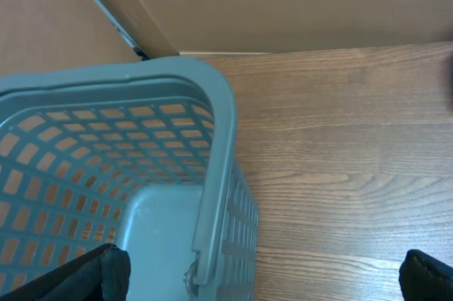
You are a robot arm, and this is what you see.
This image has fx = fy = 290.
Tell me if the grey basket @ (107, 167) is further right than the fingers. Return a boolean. False
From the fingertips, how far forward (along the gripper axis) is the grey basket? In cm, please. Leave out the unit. 30.0
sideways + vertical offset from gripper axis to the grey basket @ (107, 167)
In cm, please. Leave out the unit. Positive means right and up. (-22.5, -12.2)
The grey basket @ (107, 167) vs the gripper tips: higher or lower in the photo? Higher
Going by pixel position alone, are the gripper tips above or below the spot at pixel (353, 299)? Above
